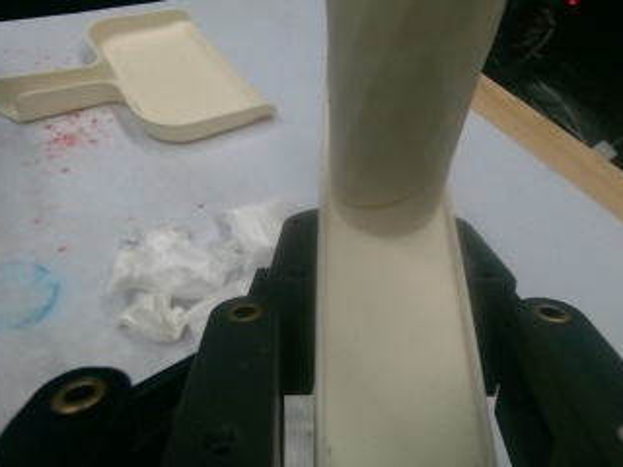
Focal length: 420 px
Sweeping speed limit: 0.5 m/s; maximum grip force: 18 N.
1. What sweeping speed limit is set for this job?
The sweeping speed limit is 0.5 m/s.
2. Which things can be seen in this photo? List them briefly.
Cream dustpan, crumpled white tissues, red crumbs, blue ring mark, cream plastic object, black gripper, table
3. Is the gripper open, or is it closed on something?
Closed on a cream object
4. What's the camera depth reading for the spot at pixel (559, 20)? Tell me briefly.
The distance between the lens and the spot at pixel (559, 20) is 1559mm.
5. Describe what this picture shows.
A black gripper holds a cream plastic object above a pale table with a cream dustpan, crumpled white tissues, scattered red crumbs and a blue ring mark.
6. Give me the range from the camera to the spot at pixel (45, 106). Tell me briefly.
Along the camera's viewing axis, the spot at pixel (45, 106) is 321mm out.
